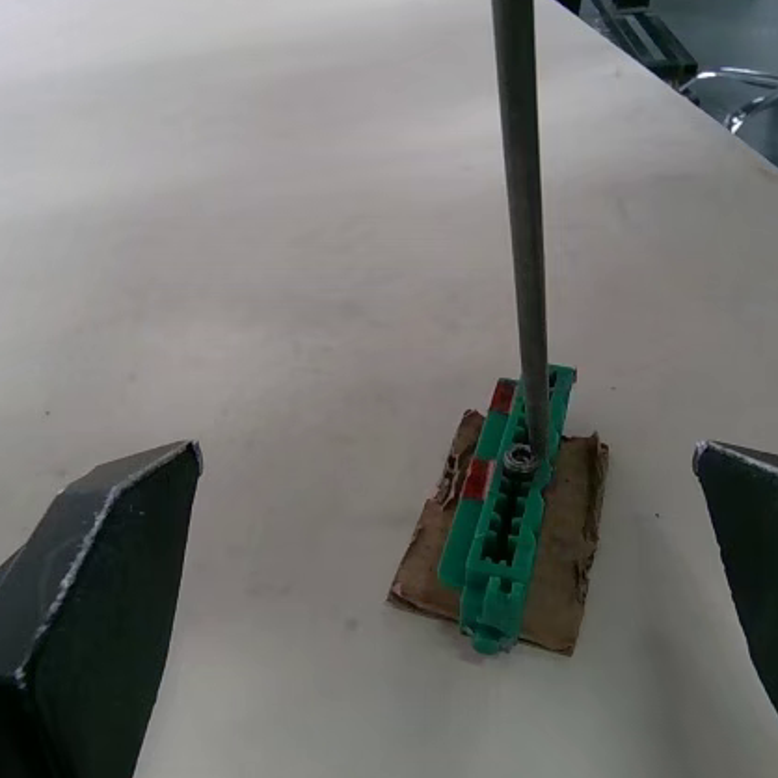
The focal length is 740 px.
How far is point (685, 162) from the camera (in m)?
0.198
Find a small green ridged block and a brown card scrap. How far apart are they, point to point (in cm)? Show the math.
Small green ridged block: pixel (490, 551), depth ≈ 10.1 cm
Brown card scrap: pixel (568, 544), depth ≈ 11.0 cm
Gap in the image plane ≈ 1.3 cm
Depth gap = 11.0 - 10.1 = 0.9 cm
Straight-line distance = √(gap in the image plane² + depth gap²) = √(1.3² + 0.9²) = 1.6 cm
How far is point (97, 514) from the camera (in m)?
0.072
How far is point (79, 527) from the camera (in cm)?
7.0
